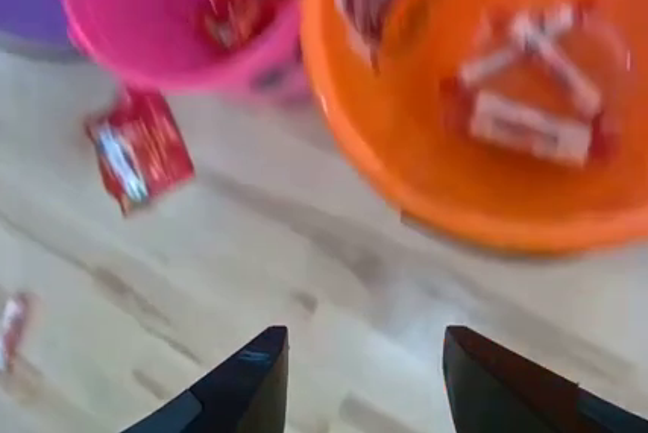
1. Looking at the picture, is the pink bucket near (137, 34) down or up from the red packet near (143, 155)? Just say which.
up
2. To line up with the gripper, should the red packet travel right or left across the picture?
right
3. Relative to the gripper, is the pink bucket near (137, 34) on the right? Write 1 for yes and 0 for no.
0
